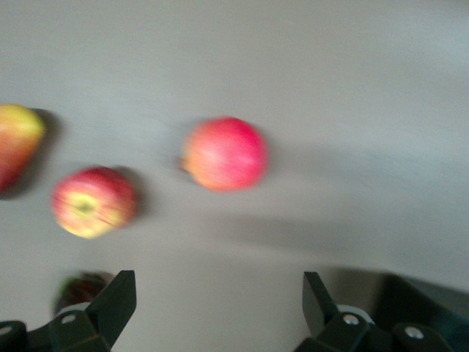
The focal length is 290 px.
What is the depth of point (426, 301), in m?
0.271
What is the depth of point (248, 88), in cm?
31.3
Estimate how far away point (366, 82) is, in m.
0.313
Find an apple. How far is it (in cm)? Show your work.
Position in the image: (93, 202)
Endpoints: (82, 170), (106, 232)
Apparent span = √((106 - 82)² + (232 - 170)²) = 66 px
True span ≈ 6.3 cm
Distance from the camera = focal length × true span / apparent span = 290 × 6.3 / 66 = 27.7 cm
